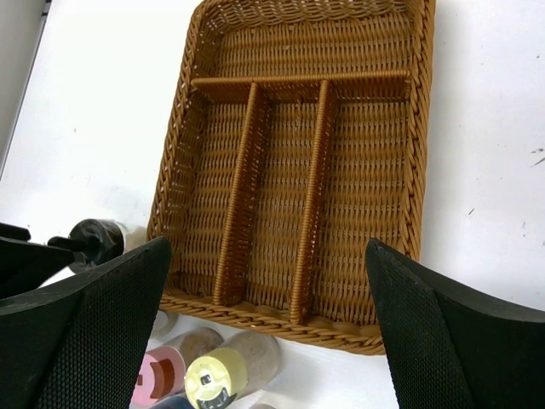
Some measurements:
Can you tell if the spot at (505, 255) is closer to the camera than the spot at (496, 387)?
no
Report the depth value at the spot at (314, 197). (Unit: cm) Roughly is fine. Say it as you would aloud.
thirty-five centimetres
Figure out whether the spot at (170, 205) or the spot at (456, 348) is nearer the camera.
the spot at (456, 348)
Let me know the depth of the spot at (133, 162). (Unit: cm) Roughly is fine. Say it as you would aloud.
fifty centimetres
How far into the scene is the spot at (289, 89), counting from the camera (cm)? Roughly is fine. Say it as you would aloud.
thirty-nine centimetres
